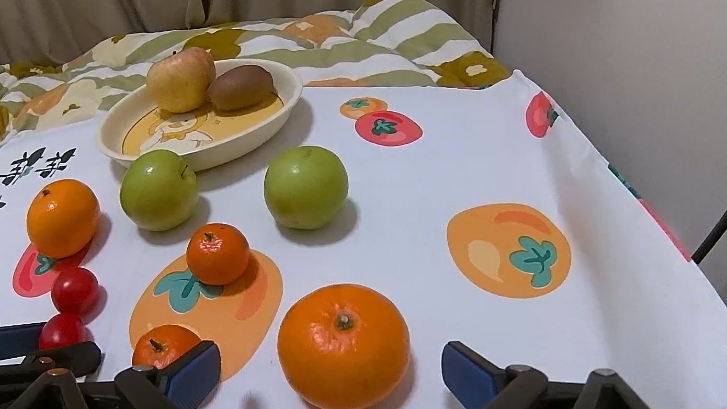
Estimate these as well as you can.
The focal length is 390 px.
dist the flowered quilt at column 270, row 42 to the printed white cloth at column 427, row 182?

around 75.1cm

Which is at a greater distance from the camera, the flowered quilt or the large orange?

the flowered quilt

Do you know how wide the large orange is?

around 4.5cm

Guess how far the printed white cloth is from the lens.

around 28.0cm

